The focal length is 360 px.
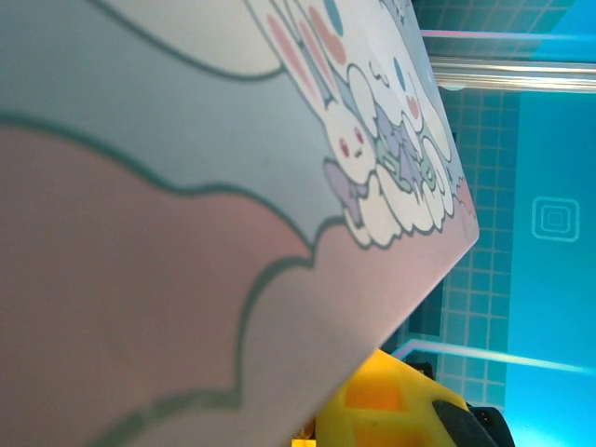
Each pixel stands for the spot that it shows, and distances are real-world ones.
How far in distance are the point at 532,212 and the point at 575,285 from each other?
0.447 feet

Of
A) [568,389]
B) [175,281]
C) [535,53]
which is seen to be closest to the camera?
[175,281]

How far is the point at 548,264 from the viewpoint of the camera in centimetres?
61.0

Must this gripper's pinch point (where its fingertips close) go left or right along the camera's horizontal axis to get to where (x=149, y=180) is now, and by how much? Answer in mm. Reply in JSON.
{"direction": "left", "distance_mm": 18}

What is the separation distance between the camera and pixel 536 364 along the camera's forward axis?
0.587 metres

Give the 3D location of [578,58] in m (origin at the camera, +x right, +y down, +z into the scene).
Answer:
(0.480, -0.282, 0.613)

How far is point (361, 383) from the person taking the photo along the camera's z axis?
0.070m

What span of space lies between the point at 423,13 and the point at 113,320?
674mm

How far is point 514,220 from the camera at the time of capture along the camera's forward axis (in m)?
0.631

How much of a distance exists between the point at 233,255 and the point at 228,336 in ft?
0.033

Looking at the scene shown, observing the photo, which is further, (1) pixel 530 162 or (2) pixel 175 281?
(1) pixel 530 162

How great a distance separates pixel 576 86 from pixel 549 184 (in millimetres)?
183

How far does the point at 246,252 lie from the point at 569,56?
0.788 metres

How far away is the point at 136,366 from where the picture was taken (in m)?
0.036

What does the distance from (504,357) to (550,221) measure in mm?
246

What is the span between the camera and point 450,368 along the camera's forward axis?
606 millimetres

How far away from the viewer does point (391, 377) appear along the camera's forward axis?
6.9 cm

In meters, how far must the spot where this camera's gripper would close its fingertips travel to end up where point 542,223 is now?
0.678

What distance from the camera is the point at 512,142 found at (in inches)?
25.65

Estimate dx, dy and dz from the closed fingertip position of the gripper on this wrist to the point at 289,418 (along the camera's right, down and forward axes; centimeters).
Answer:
(-0.2, -0.8, -4.5)

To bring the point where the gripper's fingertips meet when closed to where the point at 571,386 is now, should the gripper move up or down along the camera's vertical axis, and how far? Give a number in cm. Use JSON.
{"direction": "down", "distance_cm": 22.6}

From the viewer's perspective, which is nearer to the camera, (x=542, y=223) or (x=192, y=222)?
(x=192, y=222)

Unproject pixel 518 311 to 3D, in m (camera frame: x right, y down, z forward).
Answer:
(0.371, 0.149, 0.605)

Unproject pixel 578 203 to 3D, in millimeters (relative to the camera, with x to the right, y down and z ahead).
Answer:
(484, -34, 618)

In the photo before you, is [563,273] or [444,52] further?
[444,52]

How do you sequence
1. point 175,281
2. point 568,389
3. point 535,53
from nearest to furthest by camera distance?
point 175,281 < point 568,389 < point 535,53

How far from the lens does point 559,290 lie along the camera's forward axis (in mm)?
600
